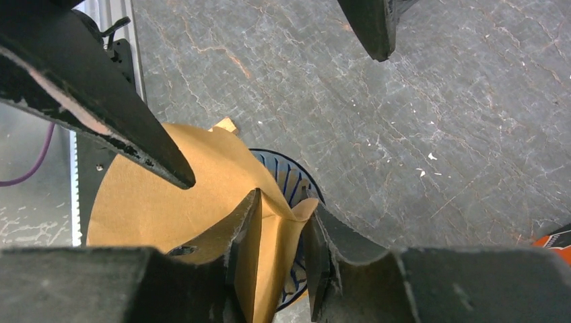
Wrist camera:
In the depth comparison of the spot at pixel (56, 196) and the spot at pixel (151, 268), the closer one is the spot at pixel (151, 268).
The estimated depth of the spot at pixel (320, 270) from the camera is 7.7 cm.
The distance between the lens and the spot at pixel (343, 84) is 40.9 cm.
